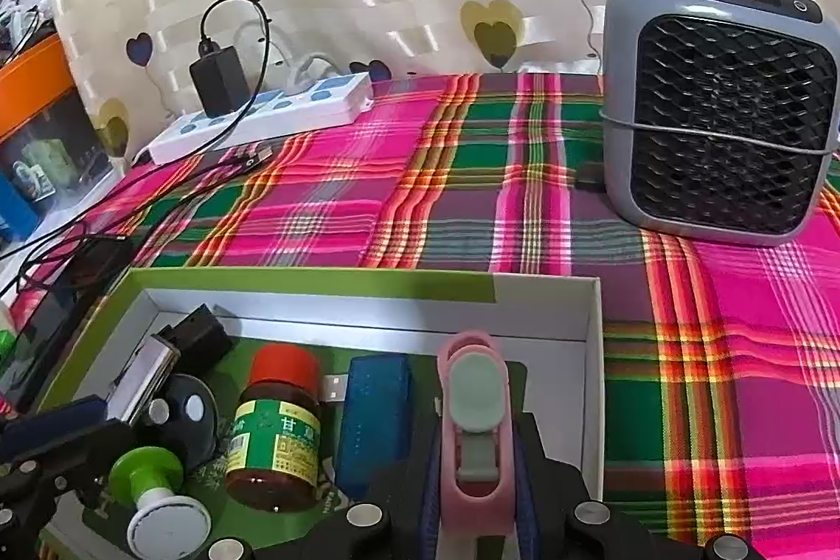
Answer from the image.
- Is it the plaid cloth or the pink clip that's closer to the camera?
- the pink clip
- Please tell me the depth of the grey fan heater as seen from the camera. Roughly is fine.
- 6 inches
